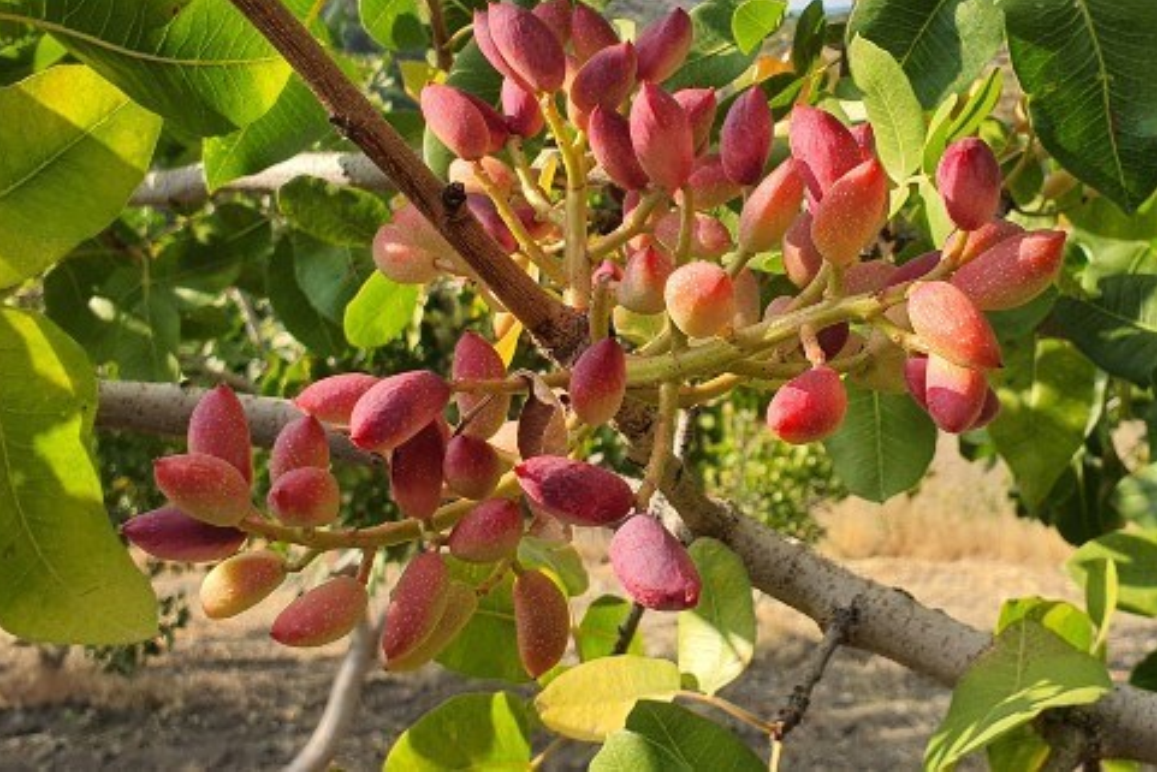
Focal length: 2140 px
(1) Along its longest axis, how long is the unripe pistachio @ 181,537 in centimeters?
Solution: 2.1 cm
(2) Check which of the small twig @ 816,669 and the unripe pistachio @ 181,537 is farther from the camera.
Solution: The small twig
